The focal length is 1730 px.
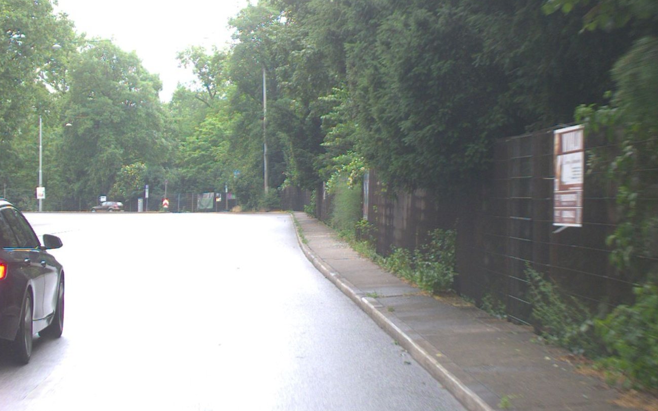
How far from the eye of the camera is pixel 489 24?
18.5 metres

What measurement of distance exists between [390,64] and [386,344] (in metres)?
6.04

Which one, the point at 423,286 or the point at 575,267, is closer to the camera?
the point at 575,267

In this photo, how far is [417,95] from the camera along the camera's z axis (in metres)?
19.3

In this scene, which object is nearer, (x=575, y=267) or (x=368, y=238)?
(x=575, y=267)

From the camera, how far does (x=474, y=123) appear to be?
1906cm

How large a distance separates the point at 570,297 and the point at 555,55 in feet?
9.74

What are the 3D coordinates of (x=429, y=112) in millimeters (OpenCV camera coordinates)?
(1105, -1018, 19221)

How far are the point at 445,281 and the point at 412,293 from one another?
1.09 metres

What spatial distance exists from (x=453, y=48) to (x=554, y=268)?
3503mm

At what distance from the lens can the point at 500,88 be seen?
19.2m

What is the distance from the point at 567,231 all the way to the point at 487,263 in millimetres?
4948

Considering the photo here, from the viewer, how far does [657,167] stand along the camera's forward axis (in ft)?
40.6

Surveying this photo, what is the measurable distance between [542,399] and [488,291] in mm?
9068

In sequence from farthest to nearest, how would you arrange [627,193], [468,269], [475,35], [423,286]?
[423,286] > [468,269] > [475,35] > [627,193]

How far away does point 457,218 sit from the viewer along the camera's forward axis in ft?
80.8

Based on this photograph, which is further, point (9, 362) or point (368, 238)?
point (368, 238)

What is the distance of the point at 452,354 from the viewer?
585 inches

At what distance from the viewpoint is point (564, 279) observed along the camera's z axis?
1554 cm

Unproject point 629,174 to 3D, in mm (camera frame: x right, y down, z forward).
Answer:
(2164, -224, 12573)

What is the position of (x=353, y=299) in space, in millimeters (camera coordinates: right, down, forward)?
(350, 1325, 24670)

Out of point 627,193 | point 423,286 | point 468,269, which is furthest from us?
point 423,286

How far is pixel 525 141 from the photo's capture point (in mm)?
18117
